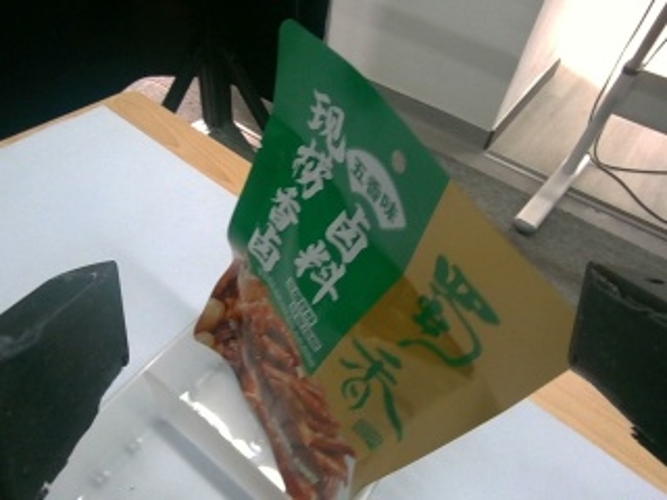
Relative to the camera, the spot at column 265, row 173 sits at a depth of 0.22m.
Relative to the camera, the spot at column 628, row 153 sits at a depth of 1.72m.
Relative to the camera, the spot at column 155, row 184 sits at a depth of 0.45m.
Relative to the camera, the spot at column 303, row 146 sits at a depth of 0.20m.
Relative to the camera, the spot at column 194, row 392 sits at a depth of 0.31m.
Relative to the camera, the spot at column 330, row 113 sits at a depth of 0.18m.
